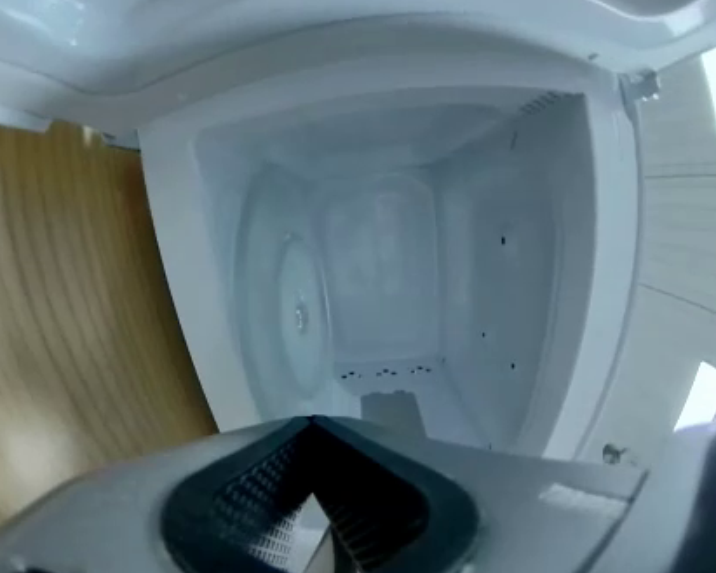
<question>At what distance from the camera does point <378, 337> appear? Give it in mm. No need to be exact. Number only.</question>
<answer>380</answer>
<question>Which one is less deep in the scene, point <236, 107> or point <392, 284>?</question>
<answer>point <236, 107></answer>
<question>I'm checking: point <178, 267> further than 200mm from the camera? Write 1 for yes and 0 for no.</question>
<answer>0</answer>
<question>What distance separates point <443, 235> from the camera? Give it in mm. No need to be exact. Number only.</question>
<answer>322</answer>
<question>How far back from the lens is point <377, 208>? Give it in mm. No need to be exact. Number only.</question>
<answer>329</answer>
<question>Find the depth of point <351, 187>. Give it in mm. No need to be exact. Number only.</question>
<answer>316</answer>
<question>What's the distance between point <378, 337> and point <392, 284>? Give it in mm. No need to be exact. Number only.</question>
<answer>79</answer>
<question>What's the spatial distance between point <178, 267> and point <377, 208>? Give it in mm. No need to be exact. Number only.</question>
<answer>268</answer>
